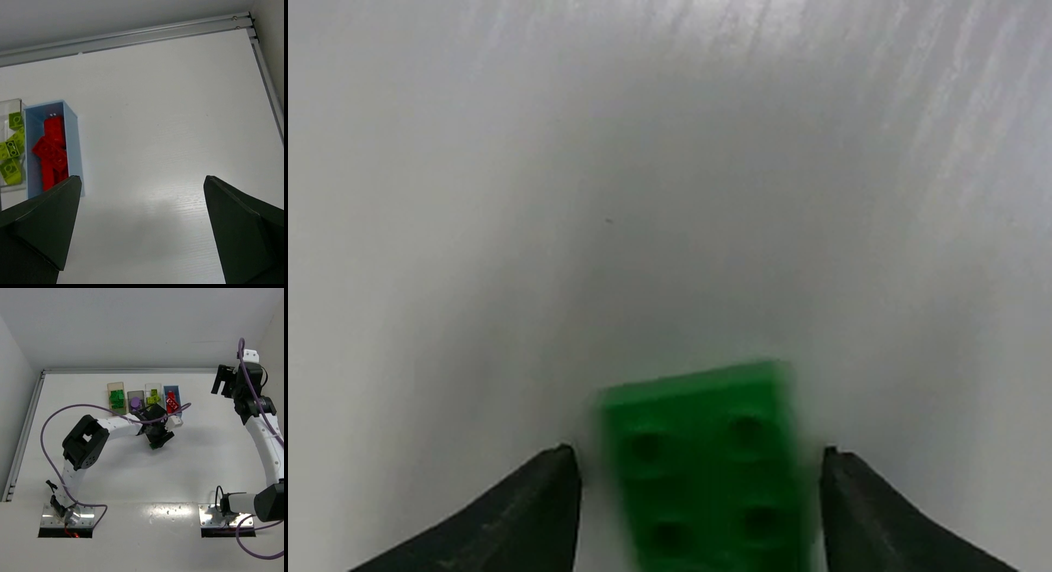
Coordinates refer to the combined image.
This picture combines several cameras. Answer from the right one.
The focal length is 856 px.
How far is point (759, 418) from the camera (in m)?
0.138
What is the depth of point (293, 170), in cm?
13.5
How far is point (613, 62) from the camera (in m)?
0.131
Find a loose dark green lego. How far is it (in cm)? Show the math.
Pixel: (709, 548)
Edges: (635, 555), (809, 526)
Size in the image = √((809 − 635)² + (555 − 526)²) = 176 px
Actual size ≈ 3.0 cm
Depth = focal length × actual size / size in the image = 856 × 3.0 / 176 = 14.6 cm
